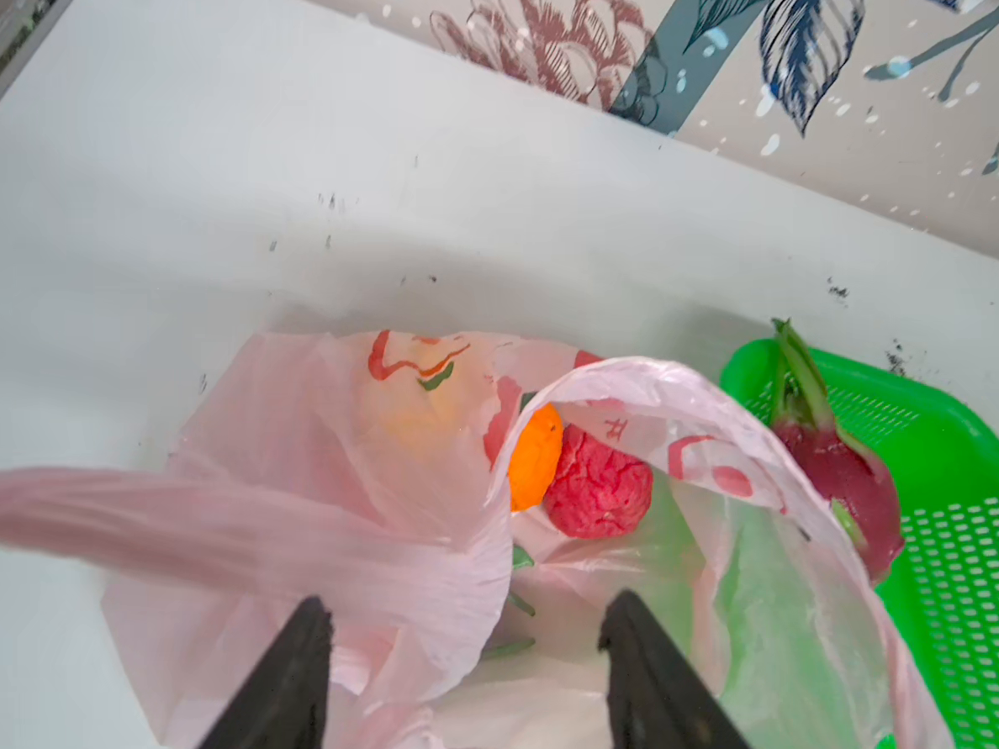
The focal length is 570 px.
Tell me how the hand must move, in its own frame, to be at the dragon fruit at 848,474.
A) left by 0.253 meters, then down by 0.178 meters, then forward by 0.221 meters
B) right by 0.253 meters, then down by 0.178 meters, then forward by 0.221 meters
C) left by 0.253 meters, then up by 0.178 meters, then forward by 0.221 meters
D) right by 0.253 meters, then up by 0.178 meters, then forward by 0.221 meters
B) right by 0.253 meters, then down by 0.178 meters, then forward by 0.221 meters
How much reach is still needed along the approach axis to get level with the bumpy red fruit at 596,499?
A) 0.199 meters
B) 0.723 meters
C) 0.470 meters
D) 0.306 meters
A) 0.199 meters
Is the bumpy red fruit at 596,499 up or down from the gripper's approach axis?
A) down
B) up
A) down
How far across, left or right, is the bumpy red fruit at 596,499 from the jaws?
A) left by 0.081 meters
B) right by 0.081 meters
B) right by 0.081 meters
